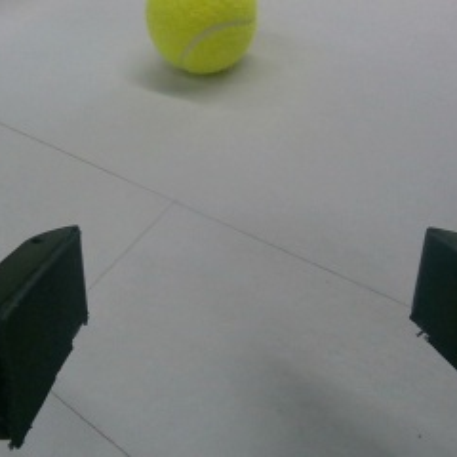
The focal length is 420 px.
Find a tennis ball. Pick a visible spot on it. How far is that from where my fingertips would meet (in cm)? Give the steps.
Where the fingertips would meet: pixel (243, 252), depth ≈ 11.2 cm
Tennis ball: pixel (200, 29), depth ≈ 22.5 cm
Ahead = object depth - fingertip depth = 22.5 - 11.2 = 11.3 cm
Right of the fingertips ≈ -1.4 cm
Down from the fingertips ≈ -11.5 cm
Total distance = √(ahead² + right² + down²) = √(11.3² + (-1.4)² + (-11.5)²) = 16.2 cm
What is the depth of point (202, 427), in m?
0.127
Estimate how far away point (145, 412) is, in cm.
13.2
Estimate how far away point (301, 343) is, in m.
0.144
